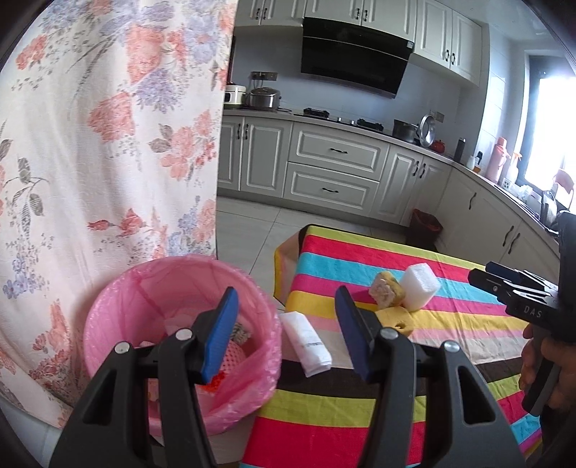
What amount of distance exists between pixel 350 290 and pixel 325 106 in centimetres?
198.3

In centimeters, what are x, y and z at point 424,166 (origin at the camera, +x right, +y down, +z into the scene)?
(110.0, -55.7, 145.6)

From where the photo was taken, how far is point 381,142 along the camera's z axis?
1445 mm

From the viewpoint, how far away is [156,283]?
0.291 m

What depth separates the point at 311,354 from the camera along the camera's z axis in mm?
248

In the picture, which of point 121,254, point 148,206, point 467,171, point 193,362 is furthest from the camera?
point 467,171

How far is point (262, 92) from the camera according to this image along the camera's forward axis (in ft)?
5.284

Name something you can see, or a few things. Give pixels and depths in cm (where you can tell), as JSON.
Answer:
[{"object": "pink-lined bin", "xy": [179, 324]}, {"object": "folded white wrapper", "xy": [306, 338], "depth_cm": 26.9}]

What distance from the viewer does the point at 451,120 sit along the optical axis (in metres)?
1.572

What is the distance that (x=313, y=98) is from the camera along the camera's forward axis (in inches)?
71.18

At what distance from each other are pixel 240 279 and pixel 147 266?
14.2 cm

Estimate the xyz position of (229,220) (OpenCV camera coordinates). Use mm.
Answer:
(-446, -130, 1693)

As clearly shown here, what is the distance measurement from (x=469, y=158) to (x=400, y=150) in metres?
0.626

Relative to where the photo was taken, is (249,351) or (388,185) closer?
(249,351)

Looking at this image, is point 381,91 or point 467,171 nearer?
point 467,171

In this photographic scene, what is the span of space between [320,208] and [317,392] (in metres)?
1.692

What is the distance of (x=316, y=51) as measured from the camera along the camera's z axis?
1395mm

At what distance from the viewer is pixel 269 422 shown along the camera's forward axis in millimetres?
193
